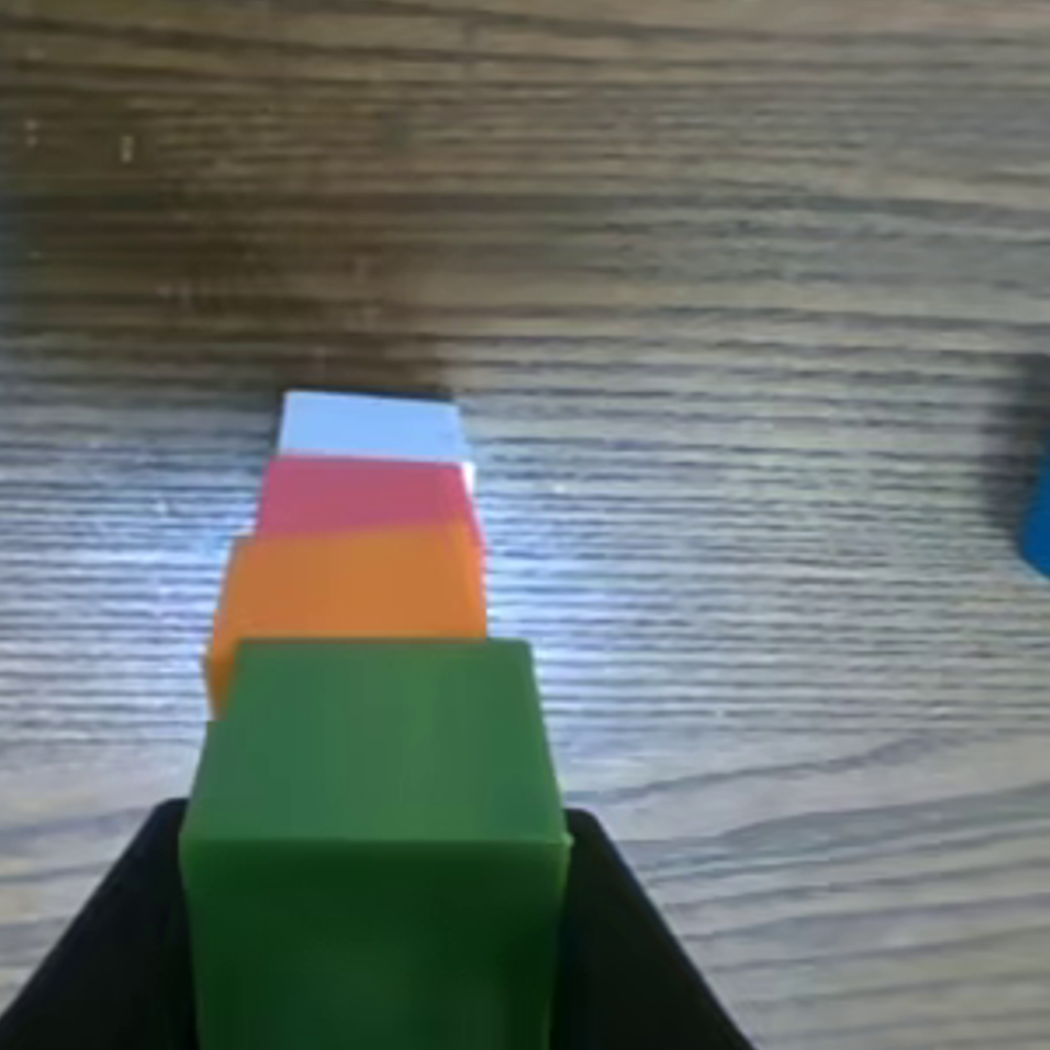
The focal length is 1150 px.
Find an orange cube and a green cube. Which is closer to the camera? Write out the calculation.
Orange cube: pixel (386, 582), depth ≈ 11.2 cm
Green cube: pixel (369, 838), depth ≈ 7.8 cm
Compare the depths: 7.8 < 11.2
Closer to the camera: green cube
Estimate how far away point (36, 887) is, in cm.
20.6
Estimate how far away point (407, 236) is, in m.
0.164
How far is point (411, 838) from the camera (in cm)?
7.8
